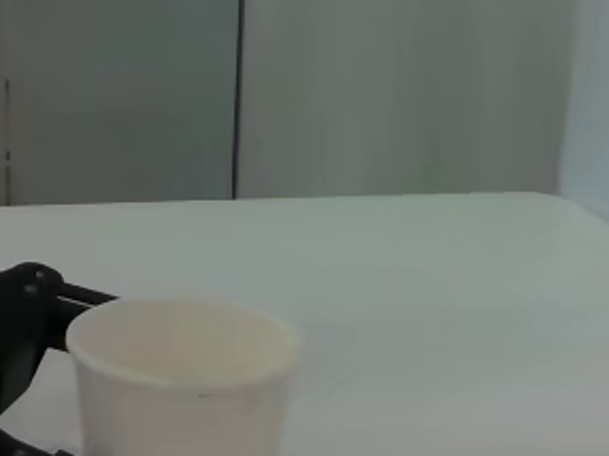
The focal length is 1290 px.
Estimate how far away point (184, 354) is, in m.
0.44
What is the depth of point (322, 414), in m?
0.56
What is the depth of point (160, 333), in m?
0.44
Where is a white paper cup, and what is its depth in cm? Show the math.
Pixel: (167, 437)
Edge pixels: (86, 452), (277, 452)
Span in the image = 277 - 86 = 191 px
Physical span ≈ 5.9 cm
Distance = focal length * physical span / span in the image = 1290 * 5.9 / 191 = 39.8 cm
